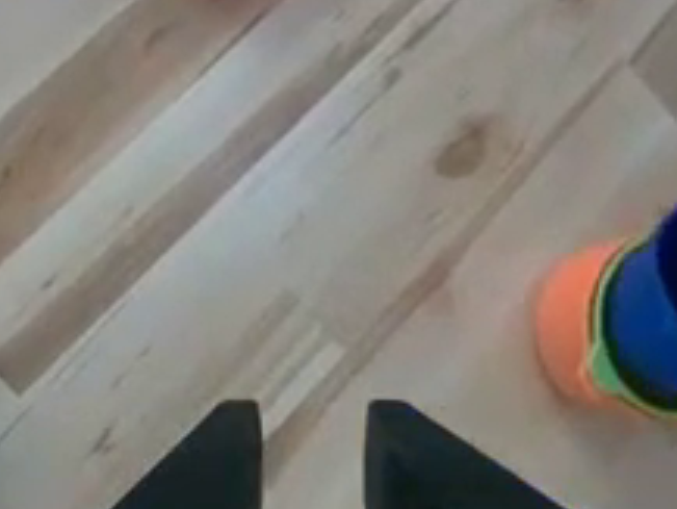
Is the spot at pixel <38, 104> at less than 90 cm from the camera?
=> Yes.
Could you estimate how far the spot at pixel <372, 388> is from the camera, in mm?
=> ~455 mm.
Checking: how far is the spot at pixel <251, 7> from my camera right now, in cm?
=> ~45.5 cm.
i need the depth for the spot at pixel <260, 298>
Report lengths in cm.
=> ~44.1 cm.
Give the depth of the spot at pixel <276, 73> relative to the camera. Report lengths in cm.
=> ~45.6 cm.
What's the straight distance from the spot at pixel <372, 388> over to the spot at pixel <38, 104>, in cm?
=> ~19.1 cm.
